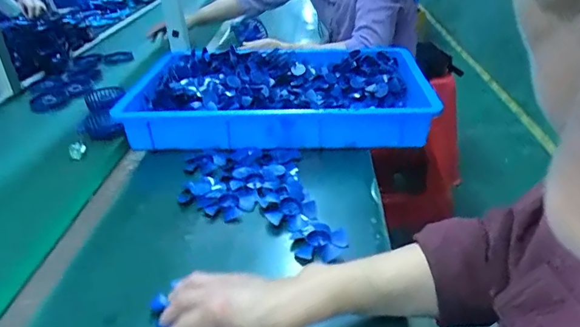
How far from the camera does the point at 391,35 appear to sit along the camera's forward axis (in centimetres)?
112.1

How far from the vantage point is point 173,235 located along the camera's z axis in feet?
1.971

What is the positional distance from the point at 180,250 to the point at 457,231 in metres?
0.338

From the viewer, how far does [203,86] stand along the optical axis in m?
0.925

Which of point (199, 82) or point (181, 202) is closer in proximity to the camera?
point (181, 202)

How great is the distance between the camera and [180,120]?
0.751m

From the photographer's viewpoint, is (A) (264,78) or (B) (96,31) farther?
(B) (96,31)

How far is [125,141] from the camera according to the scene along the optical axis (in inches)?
34.79

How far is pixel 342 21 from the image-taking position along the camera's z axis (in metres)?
1.173

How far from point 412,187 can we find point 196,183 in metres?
0.945

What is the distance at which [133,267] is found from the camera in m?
0.545

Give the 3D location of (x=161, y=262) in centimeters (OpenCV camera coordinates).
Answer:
(-16.0, 12.3, 55.7)

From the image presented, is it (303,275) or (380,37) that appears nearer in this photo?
(303,275)

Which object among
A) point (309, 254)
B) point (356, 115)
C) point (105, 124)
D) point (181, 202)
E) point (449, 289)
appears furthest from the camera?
point (105, 124)

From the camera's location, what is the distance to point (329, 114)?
73.5cm

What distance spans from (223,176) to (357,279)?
0.351m

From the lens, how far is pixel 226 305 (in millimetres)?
411

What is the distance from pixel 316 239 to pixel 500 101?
2171 millimetres

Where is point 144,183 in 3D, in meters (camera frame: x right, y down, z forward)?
(-0.233, 0.032, 0.718)

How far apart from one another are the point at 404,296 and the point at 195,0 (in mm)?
2014

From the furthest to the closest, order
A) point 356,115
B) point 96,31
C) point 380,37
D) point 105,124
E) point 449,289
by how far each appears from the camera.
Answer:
point 96,31 → point 380,37 → point 105,124 → point 356,115 → point 449,289

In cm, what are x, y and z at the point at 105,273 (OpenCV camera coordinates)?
(-21.9, 13.1, 53.3)

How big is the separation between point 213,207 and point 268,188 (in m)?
0.084
